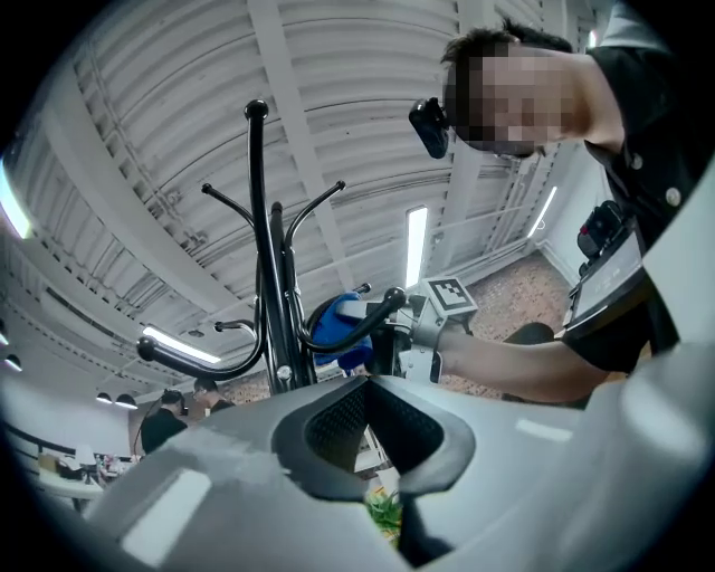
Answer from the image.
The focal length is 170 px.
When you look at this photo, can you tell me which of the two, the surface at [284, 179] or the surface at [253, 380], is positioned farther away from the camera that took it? the surface at [253, 380]
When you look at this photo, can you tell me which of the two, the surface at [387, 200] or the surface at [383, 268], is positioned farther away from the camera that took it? the surface at [383, 268]
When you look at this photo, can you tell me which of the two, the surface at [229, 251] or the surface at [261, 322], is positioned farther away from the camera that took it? the surface at [229, 251]
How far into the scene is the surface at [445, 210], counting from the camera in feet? around 7.1 ft
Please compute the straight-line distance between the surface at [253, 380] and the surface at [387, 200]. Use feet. around 12.0 ft
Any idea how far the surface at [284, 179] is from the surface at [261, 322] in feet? around 5.4 ft
